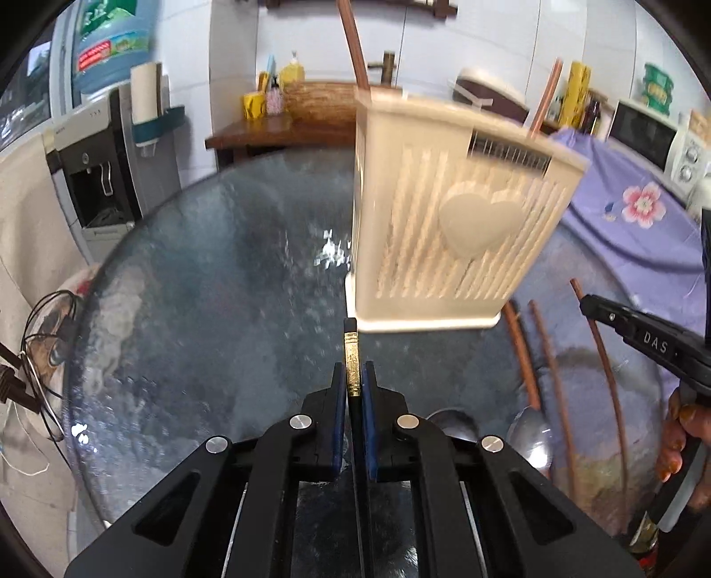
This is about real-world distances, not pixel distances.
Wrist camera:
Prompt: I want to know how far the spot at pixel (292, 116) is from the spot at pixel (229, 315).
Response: 782 millimetres.

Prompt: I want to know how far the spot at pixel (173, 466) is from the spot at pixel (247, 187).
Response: 377 millimetres.

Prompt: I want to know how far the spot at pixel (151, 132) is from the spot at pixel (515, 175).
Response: 795 millimetres.

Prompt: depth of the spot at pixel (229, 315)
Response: 205 millimetres.

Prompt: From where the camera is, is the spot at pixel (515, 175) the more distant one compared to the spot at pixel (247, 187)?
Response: No.

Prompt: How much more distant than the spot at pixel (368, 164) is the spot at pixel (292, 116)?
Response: 592 millimetres.

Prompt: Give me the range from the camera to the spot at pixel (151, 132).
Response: 457 millimetres.

